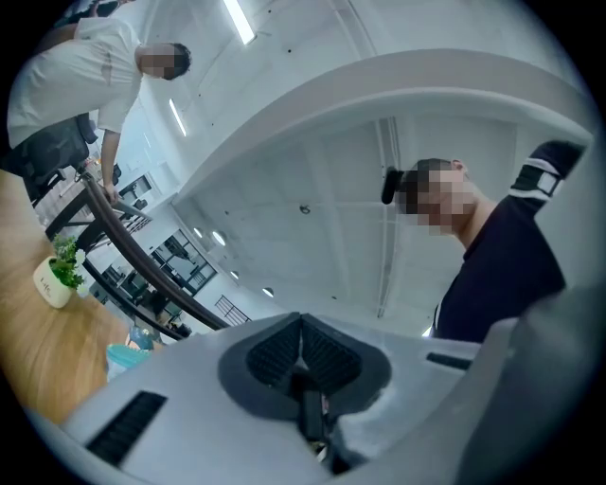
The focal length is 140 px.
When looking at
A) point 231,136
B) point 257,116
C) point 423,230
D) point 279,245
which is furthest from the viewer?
point 279,245

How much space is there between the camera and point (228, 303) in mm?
6408

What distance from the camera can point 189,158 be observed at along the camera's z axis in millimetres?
3554

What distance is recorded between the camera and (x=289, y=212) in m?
3.377

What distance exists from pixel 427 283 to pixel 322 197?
2996 millimetres

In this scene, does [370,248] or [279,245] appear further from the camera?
[279,245]

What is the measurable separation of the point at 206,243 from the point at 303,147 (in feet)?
20.261

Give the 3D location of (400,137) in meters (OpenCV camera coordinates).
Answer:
(1.256, -1.313, 1.338)

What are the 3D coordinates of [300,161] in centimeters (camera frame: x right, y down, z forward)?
(0.3, -147.8, 241.4)

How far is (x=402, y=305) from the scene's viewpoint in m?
3.314

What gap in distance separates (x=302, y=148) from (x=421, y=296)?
426.4cm

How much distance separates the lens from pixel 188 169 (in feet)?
11.921

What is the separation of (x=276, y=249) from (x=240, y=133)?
383.3 centimetres

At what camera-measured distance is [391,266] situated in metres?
2.739

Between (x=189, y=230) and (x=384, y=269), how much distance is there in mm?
7564

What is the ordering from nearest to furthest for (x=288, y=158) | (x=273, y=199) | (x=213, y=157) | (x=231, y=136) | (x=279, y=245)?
1. (x=231, y=136)
2. (x=213, y=157)
3. (x=288, y=158)
4. (x=273, y=199)
5. (x=279, y=245)

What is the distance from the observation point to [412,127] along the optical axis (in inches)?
46.15

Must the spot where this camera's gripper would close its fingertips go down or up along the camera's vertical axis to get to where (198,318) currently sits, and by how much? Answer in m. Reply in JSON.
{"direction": "down", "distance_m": 0.410}

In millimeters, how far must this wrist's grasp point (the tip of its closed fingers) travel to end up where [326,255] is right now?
3629

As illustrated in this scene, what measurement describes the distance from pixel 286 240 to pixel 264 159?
7.318 feet

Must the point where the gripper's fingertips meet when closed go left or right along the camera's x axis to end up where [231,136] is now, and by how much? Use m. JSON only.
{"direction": "left", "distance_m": 0.720}

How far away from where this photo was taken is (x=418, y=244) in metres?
2.139

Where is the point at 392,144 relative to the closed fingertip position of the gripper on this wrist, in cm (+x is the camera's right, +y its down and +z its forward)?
(119.5, -132.8, 134.5)

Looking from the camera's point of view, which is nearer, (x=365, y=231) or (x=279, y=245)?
(x=365, y=231)

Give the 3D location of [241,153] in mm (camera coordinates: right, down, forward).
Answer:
(-635, -954, 1338)

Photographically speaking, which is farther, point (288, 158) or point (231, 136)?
point (288, 158)

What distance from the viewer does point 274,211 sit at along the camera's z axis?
3.626 m
